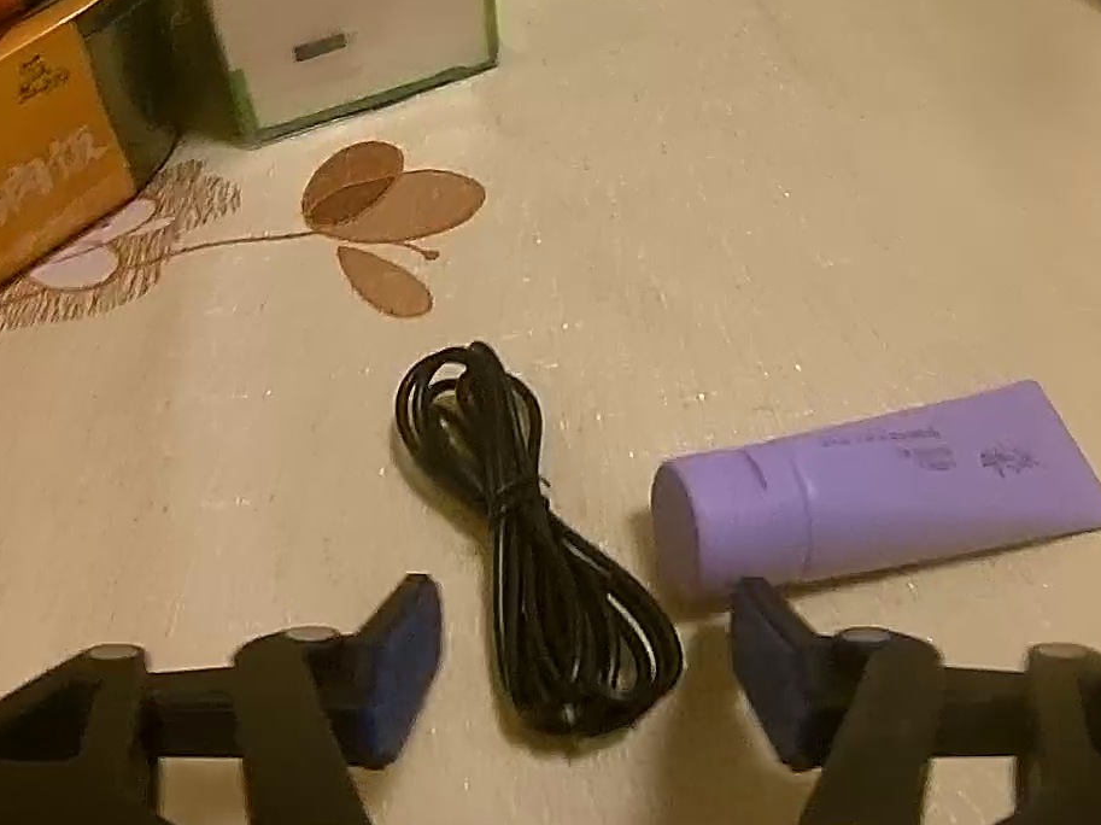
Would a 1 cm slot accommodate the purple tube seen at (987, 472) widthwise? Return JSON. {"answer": false}
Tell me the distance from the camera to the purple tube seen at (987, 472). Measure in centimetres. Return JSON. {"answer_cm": 18.0}
